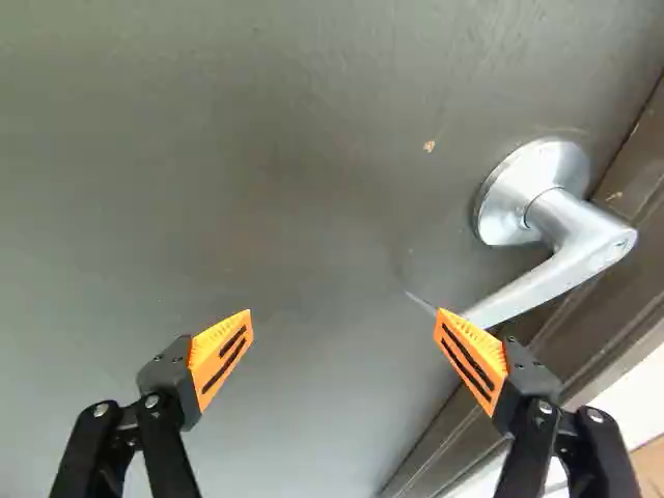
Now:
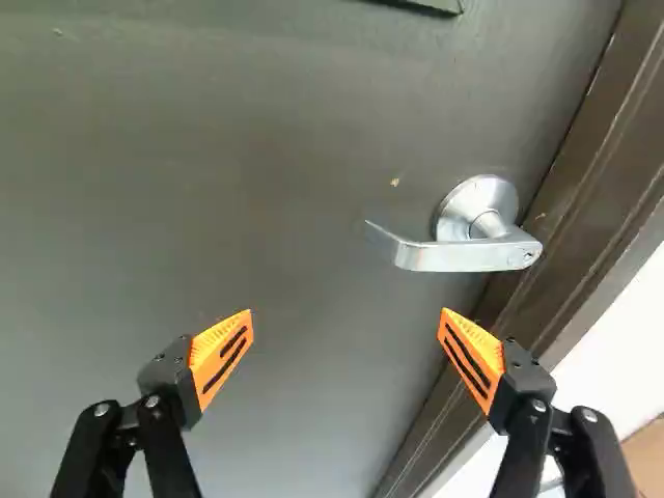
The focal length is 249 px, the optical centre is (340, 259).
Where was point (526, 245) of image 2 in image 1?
[616, 236]
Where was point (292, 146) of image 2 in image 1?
[282, 96]
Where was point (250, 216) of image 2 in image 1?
[231, 198]
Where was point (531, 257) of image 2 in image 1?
[620, 249]
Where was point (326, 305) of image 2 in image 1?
[334, 308]
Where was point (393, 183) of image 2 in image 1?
[427, 147]
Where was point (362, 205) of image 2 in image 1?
[381, 183]
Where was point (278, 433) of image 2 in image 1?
[283, 438]
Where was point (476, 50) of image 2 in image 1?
out of view
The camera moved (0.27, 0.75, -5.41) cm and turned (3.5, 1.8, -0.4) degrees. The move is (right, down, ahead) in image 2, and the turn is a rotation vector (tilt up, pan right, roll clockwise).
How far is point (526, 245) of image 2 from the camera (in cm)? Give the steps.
Match in image 1: (616, 236)
Lens distortion: too large to triangulate
Depth by eye ≈ 19.1 cm
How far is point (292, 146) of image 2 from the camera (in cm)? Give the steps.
Match in image 1: (282, 96)
Lens distortion: small
With the camera's turn undone = (282, 96) rotated by (-3.5, -1.8, 0.4) degrees = (277, 115)
Disparity in y = 115 - 146 = -31 px
Pixels from centre = 115 - 259 = -144 px
Depth = (focal length × move down - pixels from centre × move ahead) / disparity = (249 × 0.75 - (-144) × (-5.41)) / (-31) = (186.75 - 779.04) / (-31) = -592.29 / (-31) = 19.1 cm
